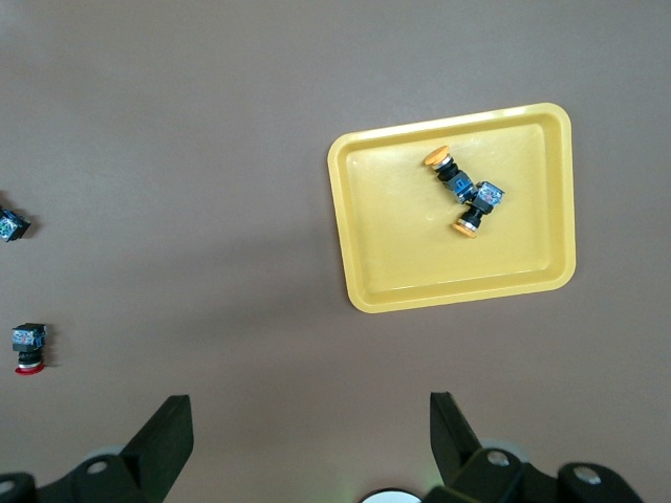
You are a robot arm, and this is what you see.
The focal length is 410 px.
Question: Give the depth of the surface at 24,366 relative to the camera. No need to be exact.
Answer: about 0.65 m

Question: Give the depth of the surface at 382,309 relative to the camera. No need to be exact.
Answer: about 0.61 m

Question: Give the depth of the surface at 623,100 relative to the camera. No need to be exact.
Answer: about 0.56 m

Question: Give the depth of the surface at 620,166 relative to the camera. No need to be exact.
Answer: about 0.57 m

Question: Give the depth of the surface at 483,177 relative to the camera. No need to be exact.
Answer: about 0.59 m

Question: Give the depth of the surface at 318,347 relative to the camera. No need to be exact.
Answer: about 0.65 m

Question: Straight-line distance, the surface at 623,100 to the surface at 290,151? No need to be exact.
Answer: about 0.47 m

